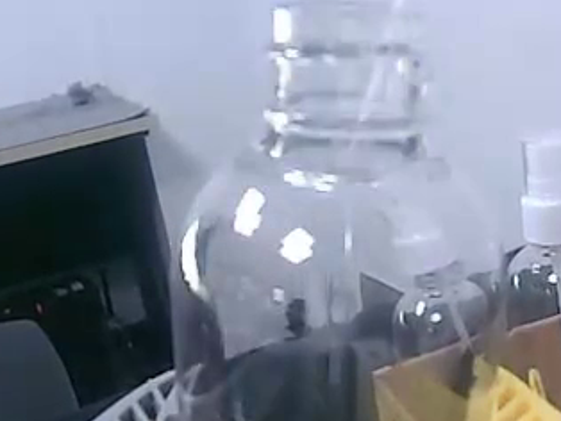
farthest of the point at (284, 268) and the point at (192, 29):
The point at (192, 29).
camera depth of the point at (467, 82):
0.91 meters.
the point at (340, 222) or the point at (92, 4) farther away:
The point at (92, 4).
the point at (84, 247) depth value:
1.62 meters.
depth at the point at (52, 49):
1.72 meters.
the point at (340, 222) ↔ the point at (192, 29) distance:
1.66 meters.
